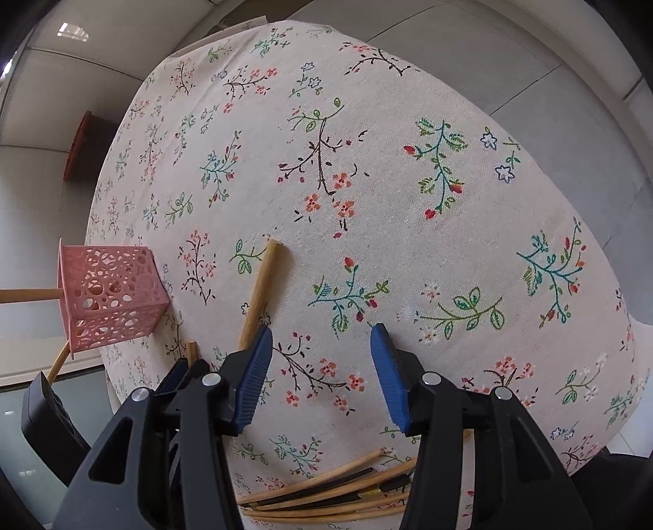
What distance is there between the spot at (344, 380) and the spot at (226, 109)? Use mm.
roughly 213 mm

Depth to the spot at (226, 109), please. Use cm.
It's roughly 16.1 cm from the lens.

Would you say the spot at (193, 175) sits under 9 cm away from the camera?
No

